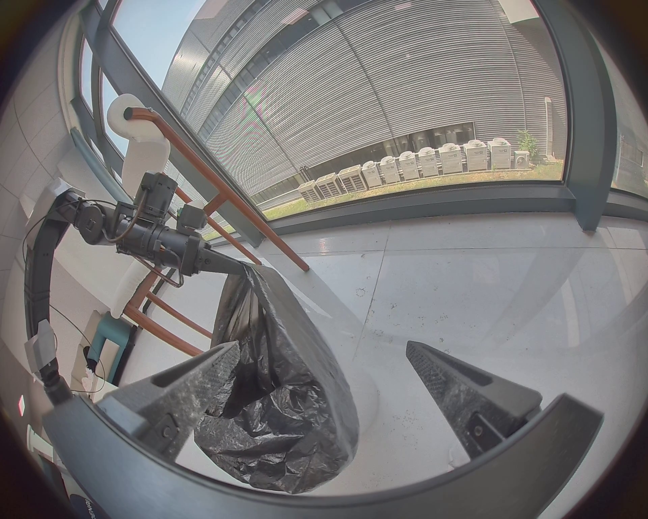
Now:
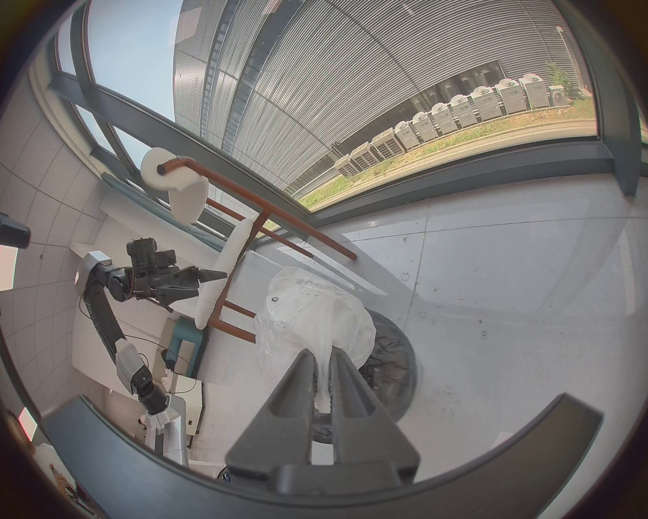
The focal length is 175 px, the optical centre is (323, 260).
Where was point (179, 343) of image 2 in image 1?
[103, 342]
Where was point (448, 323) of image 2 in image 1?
[406, 342]
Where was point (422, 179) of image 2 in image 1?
[387, 201]
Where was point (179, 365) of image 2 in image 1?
[100, 367]
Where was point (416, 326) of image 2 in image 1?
[371, 345]
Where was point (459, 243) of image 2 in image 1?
[419, 263]
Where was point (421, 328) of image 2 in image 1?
[377, 346]
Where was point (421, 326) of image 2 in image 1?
[377, 344]
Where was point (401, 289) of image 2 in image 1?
[356, 304]
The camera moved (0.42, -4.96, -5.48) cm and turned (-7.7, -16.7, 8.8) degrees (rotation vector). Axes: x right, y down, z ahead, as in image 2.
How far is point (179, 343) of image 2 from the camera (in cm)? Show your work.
Match in image 1: (103, 342)
Lens distortion: too large to triangulate
Depth by eye ≈ 221.1 cm
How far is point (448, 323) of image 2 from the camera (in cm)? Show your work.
Match in image 1: (406, 342)
Lens distortion: too large to triangulate
Depth by eye ≈ 34.4 cm
